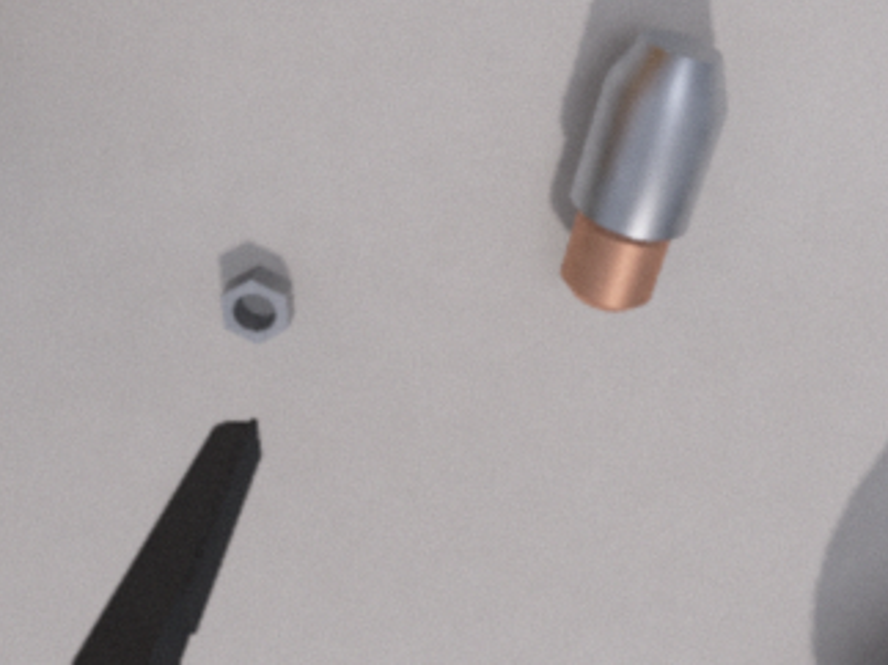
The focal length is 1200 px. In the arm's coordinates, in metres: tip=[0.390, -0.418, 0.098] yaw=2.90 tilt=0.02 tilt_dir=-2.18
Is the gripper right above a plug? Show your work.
Plug: pixel (644, 166)
Where the gripper would land: (648, 230)
Offset right in the picture ≈ -0.001 m
Offset up in the picture ≈ 0.009 m
Picture right, in the arm's axes = (cos(yaw), sin(yaw)) = (cos(2.90), sin(2.90)) = (-0.971, 0.239)
Picture up, in the arm's axes = (-sin(yaw), cos(yaw)) = (-0.239, -0.971)
Move = offset right × picture right + offset up × picture up = -0.001 × (-0.971, 0.239) + 0.009 × (-0.239, -0.971) = (-0.001, -0.009) m
New position = tip + move = (0.390, -0.418) + (-0.001, -0.009) = (0.389, -0.427) m
Length of the move = √((-0.001)² + (-0.009)²) = 0.009 m
Lined up (within 0.02 m)? 0.009 < 0.02, so yes
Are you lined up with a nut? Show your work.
Nut: pixel (246, 317)
Where the gripper would land: (648, 230)
Offset right in the picture ≈ -0.060 m
Offset up in the picture ≈ -0.021 m
Picture right, in the arm's axes = (cos(yaw), sin(yaw)) = (cos(2.90), sin(2.90)) = (-0.971, 0.239)
Picture up, in the arm's axes = (-sin(yaw), cos(yaw)) = (-0.239, -0.971)
Move = offset right × picture right + offset up × picture up = -0.060 × (-0.971, 0.239) + (-0.021) × (-0.239, -0.971) = (0.063, 0.006) m
New position = tip + move = (0.390, -0.418) + (0.063, 0.006) = (0.453, -0.412) m
Length of the move = √(0.063² + 0.006²) = 0.063 m
Lined up (within 0.02 m)? 0.063 ≥ 0.02, so no
